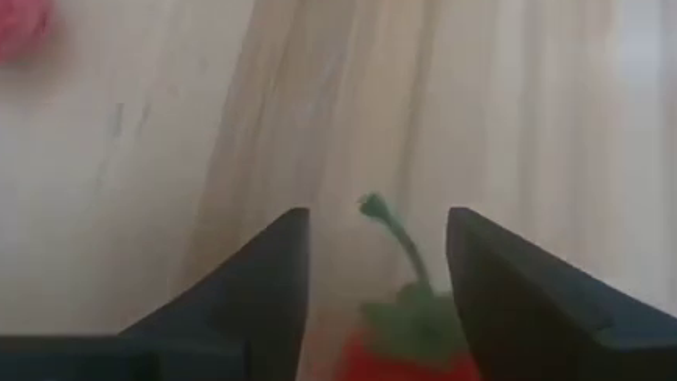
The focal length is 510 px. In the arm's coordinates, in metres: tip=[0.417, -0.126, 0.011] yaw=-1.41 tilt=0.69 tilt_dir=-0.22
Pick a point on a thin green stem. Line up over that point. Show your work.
Thin green stem: pixel (407, 244)
Going straight down, the gripper lands at: (349, 234)
Gap right in the image: about 0.017 m
Gap up in the image: about -0.002 m
Image right, in the arm's axes = (cos(yaw), sin(yaw)) = (cos(-1.41), sin(-1.41)) = (0.160, -0.987)
Image up, in the arm's axes = (-sin(yaw), cos(yaw)) = (0.987, 0.160)
Move = gap right * image right + gap up * image up = 0.017 * (0.160, -0.987) + (-0.002) * (0.987, 0.160) = (0.001, -0.017) m
New position = tip + move = (0.417, -0.126) + (0.001, -0.017) = (0.418, -0.143) m
Length of the move = sqrt(0.001^2 + (-0.017)^2) = 0.017 m
Lined up before the move (within 0.02 m)? 0.017 < 0.02, so yes
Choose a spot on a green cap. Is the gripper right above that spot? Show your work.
Green cap: pixel (412, 338)
Going straight down, the gripper lands at: (349, 234)
Gap right in the image: about 0.012 m
Gap up in the image: about -0.024 m
Image right, in the arm's axes = (cos(yaw), sin(yaw)) = (cos(-1.41), sin(-1.41)) = (0.160, -0.987)
Image up, in the arm's axes = (-sin(yaw), cos(yaw)) = (0.987, 0.160)
Move = gap right * image right + gap up * image up = 0.012 * (0.160, -0.987) + (-0.024) * (0.987, 0.160) = (-0.022, -0.016) m
New position = tip + move = (0.417, -0.126) + (-0.022, -0.016) = (0.395, -0.142) m
Length of the move = sqrt((-0.022)^2 + (-0.016)^2) = 0.027 m
Lined up (within 0.02 m)? 0.027 >= 0.02, so no
